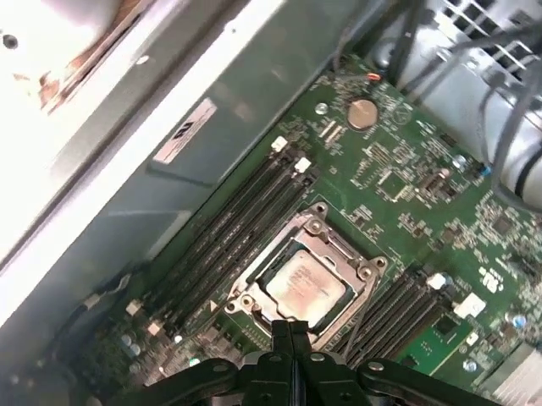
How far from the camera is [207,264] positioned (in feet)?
0.781

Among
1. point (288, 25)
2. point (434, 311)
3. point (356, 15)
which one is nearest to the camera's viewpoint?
point (288, 25)

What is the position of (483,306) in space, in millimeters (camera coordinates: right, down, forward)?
(147, 69, 228)

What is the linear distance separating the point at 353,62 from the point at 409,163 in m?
0.080

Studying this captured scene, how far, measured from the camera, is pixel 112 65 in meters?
0.268

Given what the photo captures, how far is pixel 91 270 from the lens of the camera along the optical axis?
16.6 cm

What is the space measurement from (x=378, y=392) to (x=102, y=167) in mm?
104

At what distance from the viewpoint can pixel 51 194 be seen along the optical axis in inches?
3.50

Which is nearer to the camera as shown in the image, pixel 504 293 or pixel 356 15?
pixel 356 15

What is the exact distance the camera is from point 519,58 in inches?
8.57

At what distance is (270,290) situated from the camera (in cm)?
22.8

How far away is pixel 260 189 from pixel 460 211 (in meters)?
0.138

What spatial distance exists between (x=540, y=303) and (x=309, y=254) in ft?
0.532

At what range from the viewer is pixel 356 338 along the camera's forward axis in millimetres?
231

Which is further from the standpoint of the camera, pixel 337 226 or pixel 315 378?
pixel 337 226

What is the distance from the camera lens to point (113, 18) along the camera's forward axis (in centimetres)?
25.6

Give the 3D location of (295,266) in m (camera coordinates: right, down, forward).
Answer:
(0.018, 0.040, 0.227)

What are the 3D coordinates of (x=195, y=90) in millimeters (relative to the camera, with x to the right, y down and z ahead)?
(-19, -31, 88)

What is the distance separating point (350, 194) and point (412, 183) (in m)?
0.043

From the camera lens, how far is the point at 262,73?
0.147m

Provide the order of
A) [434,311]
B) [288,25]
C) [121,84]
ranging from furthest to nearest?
[434,311] > [288,25] > [121,84]

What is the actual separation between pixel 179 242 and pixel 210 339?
0.071 m
